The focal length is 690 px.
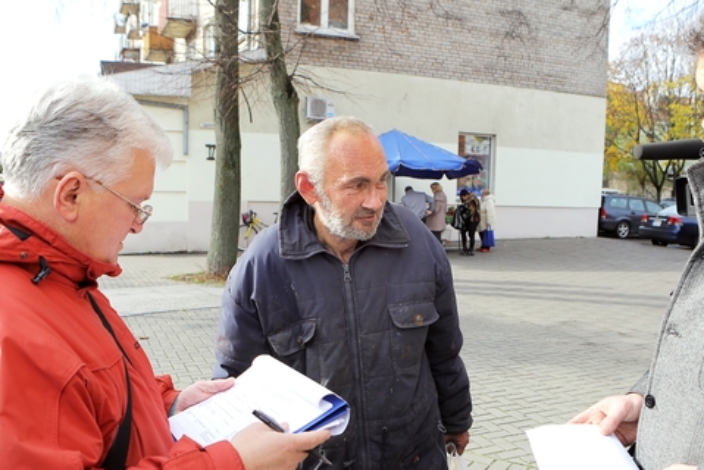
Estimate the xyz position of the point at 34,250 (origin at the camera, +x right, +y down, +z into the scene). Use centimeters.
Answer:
(-68, 3, 148)

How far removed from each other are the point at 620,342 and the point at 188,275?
8.00 meters

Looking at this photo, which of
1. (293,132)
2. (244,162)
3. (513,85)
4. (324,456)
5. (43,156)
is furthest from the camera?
(513,85)

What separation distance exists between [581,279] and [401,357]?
12.8 meters

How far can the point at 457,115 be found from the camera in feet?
67.5

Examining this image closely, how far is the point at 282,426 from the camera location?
1.61 meters

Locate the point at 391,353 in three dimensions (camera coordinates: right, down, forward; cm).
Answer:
(14, 40, 233)

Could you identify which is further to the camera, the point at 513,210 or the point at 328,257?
the point at 513,210

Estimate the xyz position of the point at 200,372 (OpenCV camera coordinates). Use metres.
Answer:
(-1.51, 1.37, 6.80)

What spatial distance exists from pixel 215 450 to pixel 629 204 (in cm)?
2665

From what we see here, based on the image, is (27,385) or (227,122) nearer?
(27,385)

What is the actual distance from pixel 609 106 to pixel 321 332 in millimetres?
37543

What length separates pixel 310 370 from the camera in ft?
7.56

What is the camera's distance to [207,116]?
690 inches

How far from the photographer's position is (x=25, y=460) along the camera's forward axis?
4.02 feet

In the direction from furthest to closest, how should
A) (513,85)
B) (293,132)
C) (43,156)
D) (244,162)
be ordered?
(513,85)
(244,162)
(293,132)
(43,156)

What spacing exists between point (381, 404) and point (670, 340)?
96 centimetres

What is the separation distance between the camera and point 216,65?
39.5 feet

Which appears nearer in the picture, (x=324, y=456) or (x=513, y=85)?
(x=324, y=456)

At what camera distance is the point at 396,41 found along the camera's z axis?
63.6 ft

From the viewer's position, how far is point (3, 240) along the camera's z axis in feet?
4.68

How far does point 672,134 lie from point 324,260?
34.1 metres

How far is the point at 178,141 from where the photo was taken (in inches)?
685
